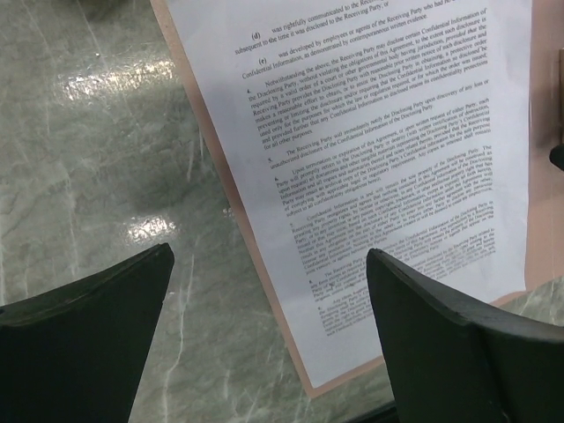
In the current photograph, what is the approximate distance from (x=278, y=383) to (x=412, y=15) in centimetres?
28.1

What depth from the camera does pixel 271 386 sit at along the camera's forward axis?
0.28 m

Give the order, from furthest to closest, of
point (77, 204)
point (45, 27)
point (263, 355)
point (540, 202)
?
point (540, 202)
point (263, 355)
point (77, 204)
point (45, 27)

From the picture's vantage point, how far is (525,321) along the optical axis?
74 mm

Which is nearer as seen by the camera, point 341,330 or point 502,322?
point 502,322

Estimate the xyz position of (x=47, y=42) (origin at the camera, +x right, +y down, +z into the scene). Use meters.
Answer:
(-0.117, -0.086, 0.171)

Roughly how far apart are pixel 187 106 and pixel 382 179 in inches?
5.43

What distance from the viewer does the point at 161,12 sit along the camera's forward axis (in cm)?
17.9

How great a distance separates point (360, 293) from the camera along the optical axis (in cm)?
26.9

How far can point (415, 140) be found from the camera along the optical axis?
0.24 meters

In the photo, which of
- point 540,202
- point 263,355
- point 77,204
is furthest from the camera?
point 540,202

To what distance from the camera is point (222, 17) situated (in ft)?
0.61

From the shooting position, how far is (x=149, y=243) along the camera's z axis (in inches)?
8.47

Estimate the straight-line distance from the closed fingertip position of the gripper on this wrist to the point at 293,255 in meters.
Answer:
0.10

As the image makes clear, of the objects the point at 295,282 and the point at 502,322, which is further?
the point at 295,282

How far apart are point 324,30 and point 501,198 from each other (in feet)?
0.64

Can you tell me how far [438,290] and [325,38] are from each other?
0.17 m

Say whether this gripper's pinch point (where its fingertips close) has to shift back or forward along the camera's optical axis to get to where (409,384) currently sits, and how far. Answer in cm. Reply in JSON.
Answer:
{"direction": "back", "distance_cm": 4.9}

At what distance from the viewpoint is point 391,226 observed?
0.842 ft

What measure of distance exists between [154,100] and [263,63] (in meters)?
0.07

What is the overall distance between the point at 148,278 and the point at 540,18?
0.30m

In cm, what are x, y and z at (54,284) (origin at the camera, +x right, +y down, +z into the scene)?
(-13.8, 4.3, 20.8)

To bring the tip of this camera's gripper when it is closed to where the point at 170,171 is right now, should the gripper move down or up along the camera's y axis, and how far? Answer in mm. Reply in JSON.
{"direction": "up", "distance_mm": 43}

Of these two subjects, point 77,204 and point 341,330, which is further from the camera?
point 341,330

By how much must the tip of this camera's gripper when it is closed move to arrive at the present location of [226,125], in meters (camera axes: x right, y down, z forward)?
(-0.026, -0.070, 0.056)

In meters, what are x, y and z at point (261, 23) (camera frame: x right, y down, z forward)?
(-0.011, -0.107, 0.192)

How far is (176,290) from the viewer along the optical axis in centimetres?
22.9
